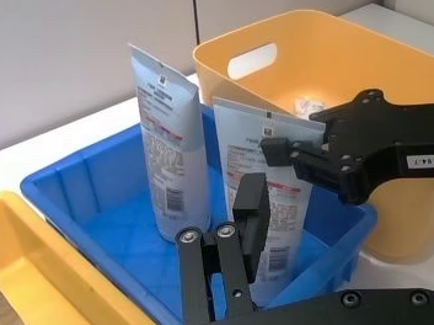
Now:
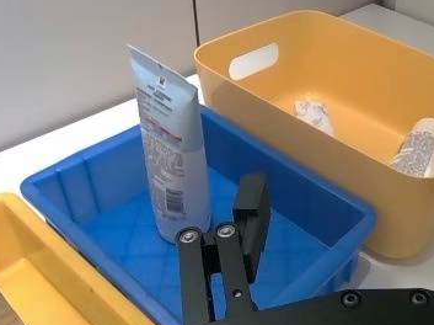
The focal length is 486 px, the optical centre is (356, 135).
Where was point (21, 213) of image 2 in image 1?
[21, 212]
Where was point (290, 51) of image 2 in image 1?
[289, 50]
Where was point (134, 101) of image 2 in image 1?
[135, 100]
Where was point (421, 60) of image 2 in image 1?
[421, 60]
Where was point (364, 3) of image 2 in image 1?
[364, 2]
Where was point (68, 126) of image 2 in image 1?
[68, 125]
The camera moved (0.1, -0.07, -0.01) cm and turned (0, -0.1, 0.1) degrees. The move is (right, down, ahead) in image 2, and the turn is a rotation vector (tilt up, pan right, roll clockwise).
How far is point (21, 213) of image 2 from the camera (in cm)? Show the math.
Match in image 1: (21, 212)
Lens distortion: too large to triangulate
Depth by eye ~ 37.1 cm
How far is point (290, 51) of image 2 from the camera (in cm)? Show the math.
Match in image 1: (289, 50)
Lens distortion: small
With the camera's turn undone = (289, 50) rotated by (0, 0.1, -0.1) degrees = (290, 50)
Disparity in y = 50 - 51 = -1 px, too small to triangulate
Depth by eye ~ 60.3 cm
